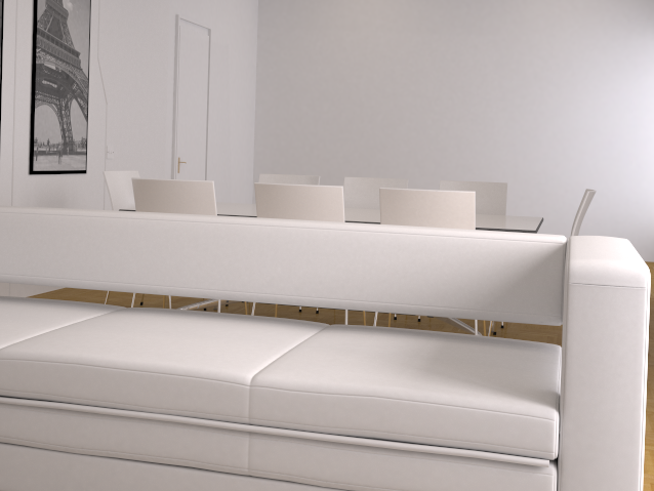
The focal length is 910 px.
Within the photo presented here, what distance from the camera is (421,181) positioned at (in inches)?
430

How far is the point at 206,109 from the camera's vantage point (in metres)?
9.82

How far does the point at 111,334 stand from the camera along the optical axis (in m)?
2.70

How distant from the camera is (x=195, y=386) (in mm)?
2349

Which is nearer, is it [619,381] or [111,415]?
[619,381]

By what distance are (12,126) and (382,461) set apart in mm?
4767

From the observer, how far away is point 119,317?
118 inches

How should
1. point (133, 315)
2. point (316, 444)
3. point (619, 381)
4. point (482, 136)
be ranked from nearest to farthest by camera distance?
1. point (619, 381)
2. point (316, 444)
3. point (133, 315)
4. point (482, 136)

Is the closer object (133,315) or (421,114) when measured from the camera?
(133,315)

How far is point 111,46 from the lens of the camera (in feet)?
24.4

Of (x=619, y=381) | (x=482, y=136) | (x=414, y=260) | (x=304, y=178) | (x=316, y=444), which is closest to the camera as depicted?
(x=619, y=381)

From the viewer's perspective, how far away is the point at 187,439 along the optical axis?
238 cm

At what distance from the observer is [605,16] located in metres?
10.2

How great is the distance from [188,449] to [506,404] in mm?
819

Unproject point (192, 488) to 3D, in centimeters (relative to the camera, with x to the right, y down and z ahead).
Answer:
(-35, 62, 239)

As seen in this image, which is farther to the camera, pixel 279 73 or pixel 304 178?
pixel 279 73

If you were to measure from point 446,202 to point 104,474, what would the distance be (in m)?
2.43

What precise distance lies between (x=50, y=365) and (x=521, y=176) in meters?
8.77

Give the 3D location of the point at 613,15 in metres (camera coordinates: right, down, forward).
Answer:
(3.25, -2.60, 10.19)

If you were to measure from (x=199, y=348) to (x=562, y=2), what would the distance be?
29.1ft

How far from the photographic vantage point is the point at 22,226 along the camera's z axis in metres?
3.19

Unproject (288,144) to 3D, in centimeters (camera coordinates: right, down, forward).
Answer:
(-48, -127, 1132)

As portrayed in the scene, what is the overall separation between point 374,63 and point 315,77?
2.52 feet
